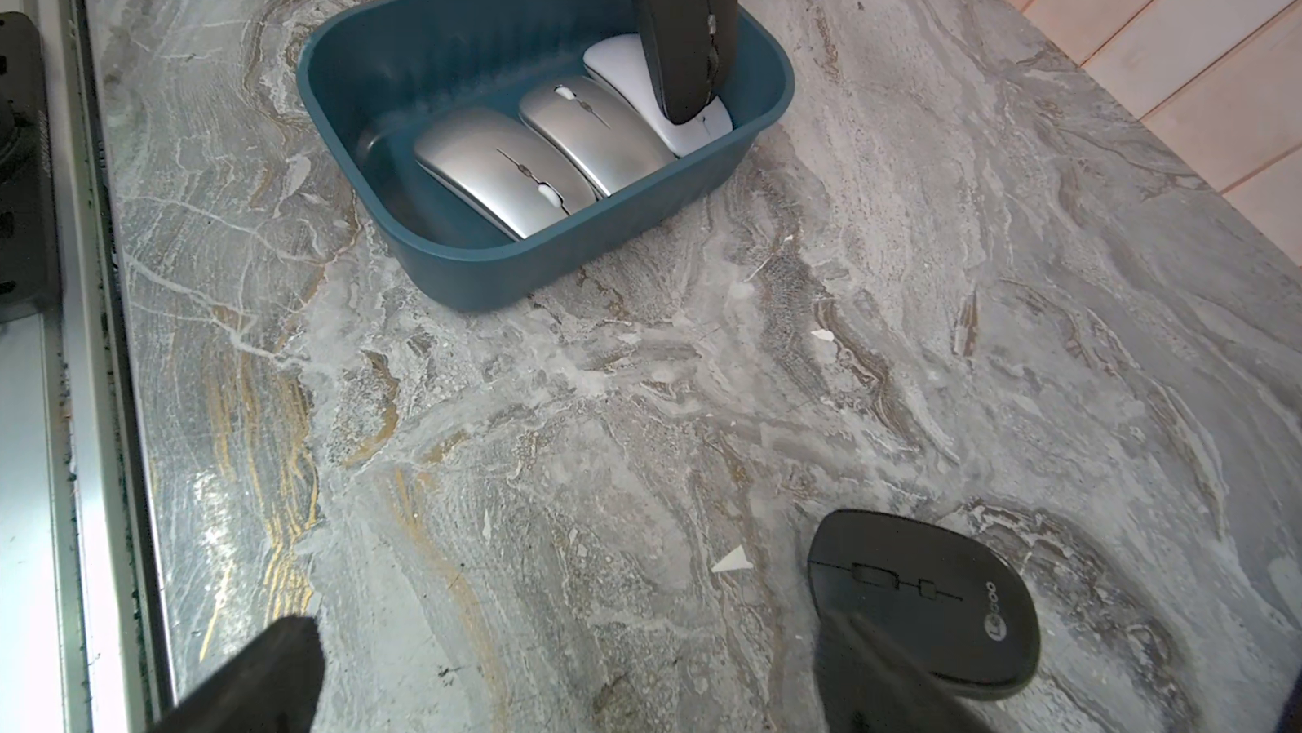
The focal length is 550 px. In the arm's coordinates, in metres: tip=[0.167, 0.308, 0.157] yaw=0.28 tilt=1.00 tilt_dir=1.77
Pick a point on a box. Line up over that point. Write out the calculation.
Box: at (498, 264)
Where the gripper would land: (532, 661)
Offset right in the image: about -0.024 m
Offset up in the image: about 0.132 m
Image right, in the arm's axes = (cos(yaw), sin(yaw)) = (cos(0.28), sin(0.28)) = (0.961, 0.276)
Image up, in the arm's axes = (-sin(yaw), cos(yaw)) = (-0.276, 0.961)
Move = offset right * image right + offset up * image up = -0.024 * (0.961, 0.276) + 0.132 * (-0.276, 0.961) = (-0.059, 0.120) m
Target = tip + move = (0.167, 0.308) + (-0.059, 0.120) = (0.108, 0.428) m
Length of the move = sqrt((-0.059)^2 + 0.120^2) = 0.134 m
Lined up before moving (within 0.02 m)? 0.134 >= 0.02, so no
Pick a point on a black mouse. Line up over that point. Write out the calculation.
Black mouse: at (923, 604)
Where the gripper would land: (532, 661)
Offset right in the image: about 0.156 m
Offset up in the image: about 0.020 m
Image right, in the arm's axes = (cos(yaw), sin(yaw)) = (cos(0.28), sin(0.28)) = (0.961, 0.276)
Image up, in the arm's axes = (-sin(yaw), cos(yaw)) = (-0.276, 0.961)
Move = offset right * image right + offset up * image up = 0.156 * (0.961, 0.276) + 0.020 * (-0.276, 0.961) = (0.144, 0.062) m
Target = tip + move = (0.167, 0.308) + (0.144, 0.062) = (0.311, 0.370) m
Length of the move = sqrt(0.144^2 + 0.062^2) = 0.157 m
Lined up before moving (within 0.02 m)? 0.157 >= 0.02, so no
